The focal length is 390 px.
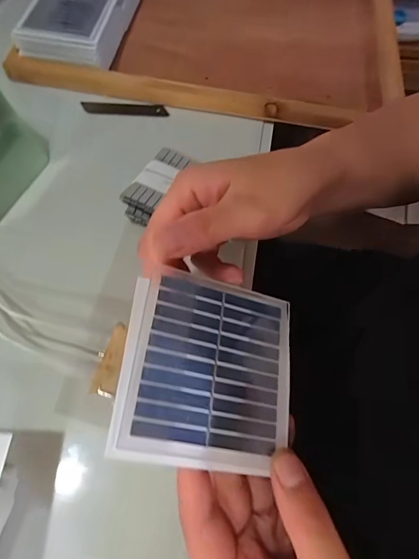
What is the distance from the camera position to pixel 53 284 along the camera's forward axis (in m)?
0.351

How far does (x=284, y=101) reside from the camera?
429 mm

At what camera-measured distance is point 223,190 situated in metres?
0.221

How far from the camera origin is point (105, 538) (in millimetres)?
293

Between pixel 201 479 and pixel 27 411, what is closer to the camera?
pixel 201 479

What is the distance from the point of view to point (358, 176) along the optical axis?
10.89 inches

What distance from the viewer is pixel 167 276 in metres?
0.216

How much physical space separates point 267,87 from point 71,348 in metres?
0.390

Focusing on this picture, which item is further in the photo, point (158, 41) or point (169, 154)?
point (158, 41)

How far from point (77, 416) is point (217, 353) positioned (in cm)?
16.2

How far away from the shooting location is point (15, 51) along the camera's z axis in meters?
0.423

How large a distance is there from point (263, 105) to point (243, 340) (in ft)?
1.042

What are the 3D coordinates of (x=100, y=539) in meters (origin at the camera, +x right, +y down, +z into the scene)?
(-0.076, 0.177, 0.292)

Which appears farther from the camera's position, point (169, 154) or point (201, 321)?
point (169, 154)

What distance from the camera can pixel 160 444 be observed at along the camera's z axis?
0.191 meters

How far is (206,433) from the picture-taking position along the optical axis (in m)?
0.202

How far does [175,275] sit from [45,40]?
36.4cm

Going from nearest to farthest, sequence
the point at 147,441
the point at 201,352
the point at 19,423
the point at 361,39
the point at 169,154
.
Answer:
the point at 147,441 < the point at 201,352 < the point at 19,423 < the point at 169,154 < the point at 361,39

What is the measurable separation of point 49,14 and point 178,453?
1.573ft

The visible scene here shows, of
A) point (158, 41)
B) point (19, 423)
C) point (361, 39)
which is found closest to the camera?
point (19, 423)

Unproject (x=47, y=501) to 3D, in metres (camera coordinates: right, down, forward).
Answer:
(-0.116, 0.156, 0.296)

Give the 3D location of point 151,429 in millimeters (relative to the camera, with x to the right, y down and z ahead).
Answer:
(-27, 69, 192)

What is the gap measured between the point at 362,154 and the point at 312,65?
0.300 metres
